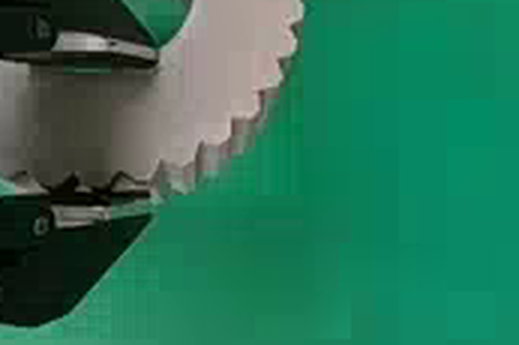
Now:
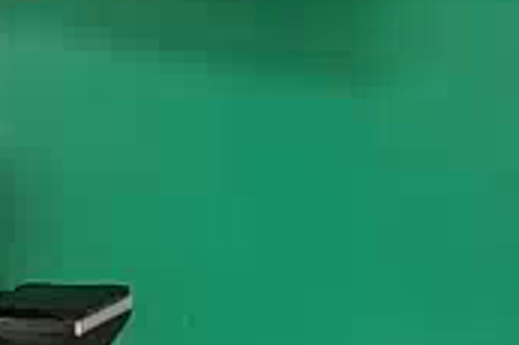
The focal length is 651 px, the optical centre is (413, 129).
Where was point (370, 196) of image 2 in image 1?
out of view
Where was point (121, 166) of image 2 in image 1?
out of view
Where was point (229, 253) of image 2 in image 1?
[441, 18]
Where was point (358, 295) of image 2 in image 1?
out of view
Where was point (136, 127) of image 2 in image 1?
out of view
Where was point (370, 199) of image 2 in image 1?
out of view
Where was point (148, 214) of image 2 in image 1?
out of view
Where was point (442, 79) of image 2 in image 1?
out of view
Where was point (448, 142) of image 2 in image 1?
out of view
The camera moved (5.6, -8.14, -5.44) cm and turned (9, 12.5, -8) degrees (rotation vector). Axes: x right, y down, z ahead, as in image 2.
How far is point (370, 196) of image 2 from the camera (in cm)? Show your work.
Same point in image 1: out of view, so can't triangulate
Depth ≈ 45.2 cm
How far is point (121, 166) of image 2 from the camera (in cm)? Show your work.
Same point in image 1: out of view, so can't triangulate
Depth ≈ 36.0 cm
